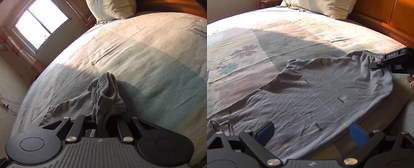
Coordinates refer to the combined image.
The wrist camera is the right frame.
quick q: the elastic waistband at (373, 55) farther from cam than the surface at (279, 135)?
Yes
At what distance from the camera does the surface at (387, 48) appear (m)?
0.531 meters
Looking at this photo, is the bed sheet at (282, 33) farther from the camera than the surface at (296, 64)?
Yes
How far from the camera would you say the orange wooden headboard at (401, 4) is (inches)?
21.9 inches
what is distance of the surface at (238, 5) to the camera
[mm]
1806 millimeters
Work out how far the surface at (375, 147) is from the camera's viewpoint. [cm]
6.8 centimeters
